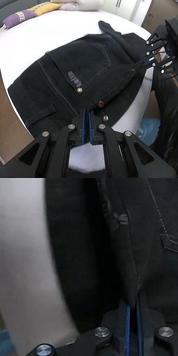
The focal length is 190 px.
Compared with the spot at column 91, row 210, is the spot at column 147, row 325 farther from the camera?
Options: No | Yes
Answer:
No
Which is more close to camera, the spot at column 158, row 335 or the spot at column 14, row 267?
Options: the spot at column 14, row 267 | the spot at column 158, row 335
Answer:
the spot at column 158, row 335
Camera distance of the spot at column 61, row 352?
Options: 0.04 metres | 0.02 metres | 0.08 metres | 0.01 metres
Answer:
0.08 metres
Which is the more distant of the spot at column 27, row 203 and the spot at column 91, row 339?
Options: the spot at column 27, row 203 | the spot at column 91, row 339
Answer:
the spot at column 27, row 203
